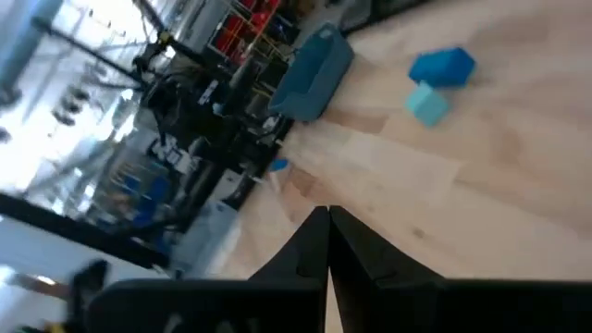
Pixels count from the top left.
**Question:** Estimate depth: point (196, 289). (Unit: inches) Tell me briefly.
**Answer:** Depth: 1.4 inches.

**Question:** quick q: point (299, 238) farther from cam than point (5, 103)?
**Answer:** No

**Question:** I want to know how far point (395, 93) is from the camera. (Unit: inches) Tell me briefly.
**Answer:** It's about 16.1 inches away.

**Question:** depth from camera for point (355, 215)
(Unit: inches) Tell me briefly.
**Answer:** Looks like 13.4 inches.

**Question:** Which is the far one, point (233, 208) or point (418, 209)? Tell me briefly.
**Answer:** It's point (233, 208).

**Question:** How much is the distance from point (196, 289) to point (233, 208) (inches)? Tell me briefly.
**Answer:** Estimated: 28.5 inches.

